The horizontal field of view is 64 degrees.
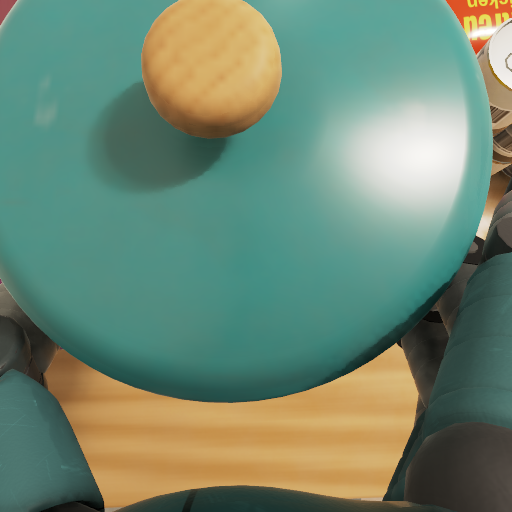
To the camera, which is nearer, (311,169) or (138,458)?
(311,169)

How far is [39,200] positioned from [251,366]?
0.165ft

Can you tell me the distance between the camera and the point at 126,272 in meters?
0.075

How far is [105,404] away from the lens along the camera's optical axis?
0.586m

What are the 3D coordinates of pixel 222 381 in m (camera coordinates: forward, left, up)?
(0.075, 0.006, -0.023)

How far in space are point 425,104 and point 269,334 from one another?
52mm

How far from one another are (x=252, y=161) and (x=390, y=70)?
0.032 m

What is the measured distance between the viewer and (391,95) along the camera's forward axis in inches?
3.04

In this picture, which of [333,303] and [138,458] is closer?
[333,303]

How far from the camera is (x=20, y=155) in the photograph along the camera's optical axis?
79 millimetres

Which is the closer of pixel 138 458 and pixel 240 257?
pixel 240 257

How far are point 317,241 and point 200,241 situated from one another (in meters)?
0.021

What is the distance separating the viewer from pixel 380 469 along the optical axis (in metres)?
0.565

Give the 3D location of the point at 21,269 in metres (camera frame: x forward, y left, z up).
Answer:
(0.077, 0.044, -0.003)

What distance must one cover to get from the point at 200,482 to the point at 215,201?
0.596 metres

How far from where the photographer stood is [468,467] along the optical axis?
0.042 metres

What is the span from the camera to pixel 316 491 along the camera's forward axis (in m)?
0.564

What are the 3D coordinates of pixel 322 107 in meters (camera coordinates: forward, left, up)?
(0.075, -0.012, 0.027)

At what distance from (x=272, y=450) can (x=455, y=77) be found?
58.0 cm

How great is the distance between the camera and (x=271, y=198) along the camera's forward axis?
0.073 metres

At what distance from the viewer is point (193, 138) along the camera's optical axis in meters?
0.075
